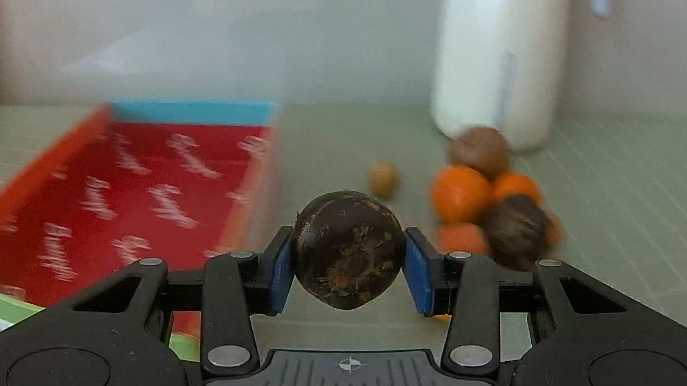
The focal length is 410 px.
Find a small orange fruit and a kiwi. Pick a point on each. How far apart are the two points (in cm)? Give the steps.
Small orange fruit: pixel (459, 190), depth ≈ 27.1 cm
Kiwi: pixel (481, 148), depth ≈ 29.1 cm
Offset in the image plane ≈ 3.5 cm
Depth offset = 29.1 − 27.1 = 2.0 cm
Straight-line distance = √(offset in the image plane² + depth offset²) = √(3.5² + 2.0²) = 4.0 cm
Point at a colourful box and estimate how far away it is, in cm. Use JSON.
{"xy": [174, 183], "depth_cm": 31.8}
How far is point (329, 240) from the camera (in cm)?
11.7
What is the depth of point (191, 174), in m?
0.332
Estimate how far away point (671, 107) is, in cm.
48.6
